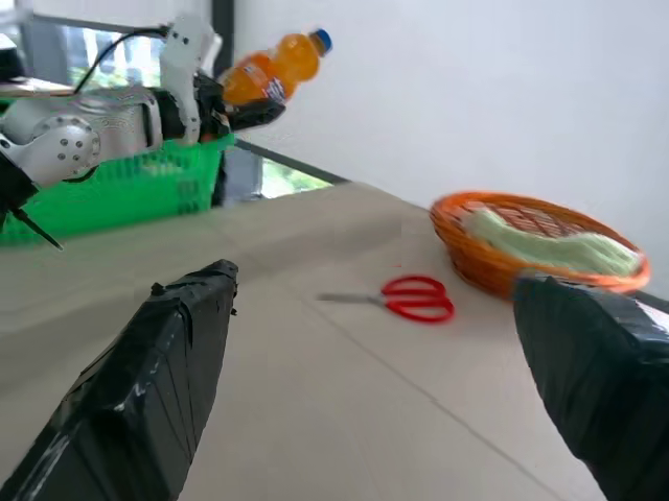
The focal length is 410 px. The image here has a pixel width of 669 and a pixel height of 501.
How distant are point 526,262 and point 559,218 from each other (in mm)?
220

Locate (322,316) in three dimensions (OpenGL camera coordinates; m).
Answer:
(-0.007, -0.073, -0.449)

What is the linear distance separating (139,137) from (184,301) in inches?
13.45

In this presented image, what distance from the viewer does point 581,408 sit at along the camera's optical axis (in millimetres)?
72

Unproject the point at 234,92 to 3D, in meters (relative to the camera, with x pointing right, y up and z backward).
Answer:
(-0.100, 0.167, -0.436)

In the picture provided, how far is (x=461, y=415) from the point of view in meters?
0.347

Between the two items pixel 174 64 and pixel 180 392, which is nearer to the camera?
pixel 180 392

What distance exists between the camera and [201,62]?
14.94 inches

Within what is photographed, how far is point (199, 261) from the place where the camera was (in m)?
0.534

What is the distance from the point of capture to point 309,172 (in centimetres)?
109.7

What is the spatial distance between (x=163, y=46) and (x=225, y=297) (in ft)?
1.293

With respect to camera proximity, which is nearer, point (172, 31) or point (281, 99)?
point (172, 31)

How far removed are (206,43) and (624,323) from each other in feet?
1.320

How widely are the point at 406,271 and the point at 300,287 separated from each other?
149 mm

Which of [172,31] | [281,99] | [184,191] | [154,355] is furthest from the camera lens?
[184,191]

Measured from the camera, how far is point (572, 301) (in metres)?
0.076

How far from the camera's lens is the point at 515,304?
9.9 cm

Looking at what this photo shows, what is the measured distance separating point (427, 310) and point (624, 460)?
1.380 feet

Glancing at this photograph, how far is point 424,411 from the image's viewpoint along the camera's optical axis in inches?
13.66

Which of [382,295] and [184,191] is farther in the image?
[184,191]

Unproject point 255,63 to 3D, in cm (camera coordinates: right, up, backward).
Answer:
(-7.9, 20.2, -44.2)

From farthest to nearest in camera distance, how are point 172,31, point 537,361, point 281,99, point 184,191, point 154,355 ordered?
point 184,191 > point 281,99 > point 172,31 > point 537,361 > point 154,355

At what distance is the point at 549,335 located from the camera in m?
0.082
